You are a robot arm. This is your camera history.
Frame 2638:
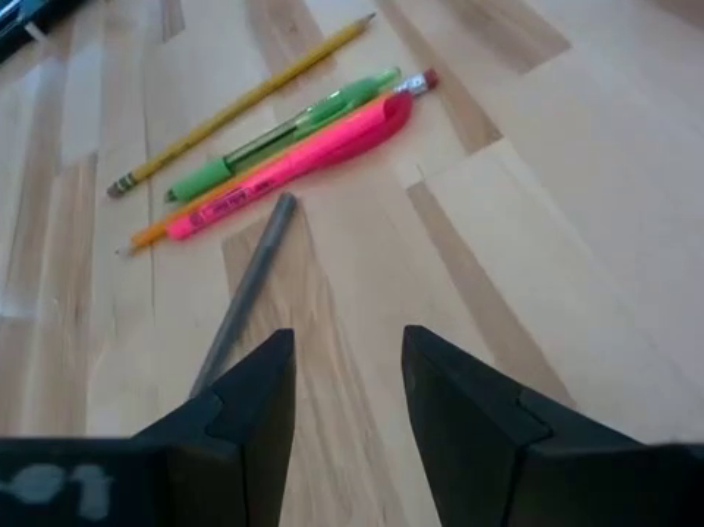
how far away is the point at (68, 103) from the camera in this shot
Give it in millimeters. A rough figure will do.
388 millimetres
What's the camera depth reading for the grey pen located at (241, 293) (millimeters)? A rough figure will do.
207 millimetres
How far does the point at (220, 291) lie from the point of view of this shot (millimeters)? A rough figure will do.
215 millimetres
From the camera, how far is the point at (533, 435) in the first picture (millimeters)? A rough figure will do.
62 millimetres
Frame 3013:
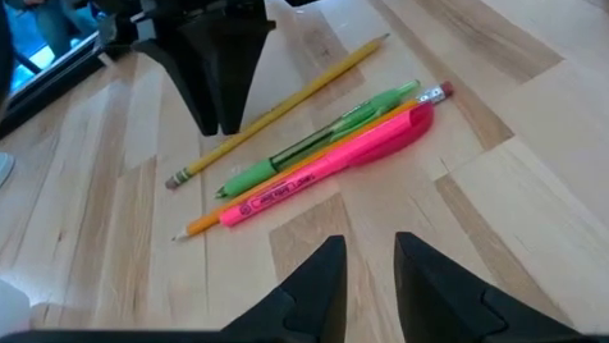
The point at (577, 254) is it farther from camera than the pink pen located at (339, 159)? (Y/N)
N
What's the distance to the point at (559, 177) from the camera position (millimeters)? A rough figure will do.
163 millimetres
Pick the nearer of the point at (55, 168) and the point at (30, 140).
the point at (55, 168)
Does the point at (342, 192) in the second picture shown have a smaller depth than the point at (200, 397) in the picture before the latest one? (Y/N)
N
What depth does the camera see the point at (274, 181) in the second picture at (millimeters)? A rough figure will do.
246 millimetres
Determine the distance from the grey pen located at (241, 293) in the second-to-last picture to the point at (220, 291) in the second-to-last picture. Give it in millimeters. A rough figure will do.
14 millimetres
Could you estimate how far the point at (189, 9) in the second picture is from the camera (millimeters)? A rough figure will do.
274 millimetres
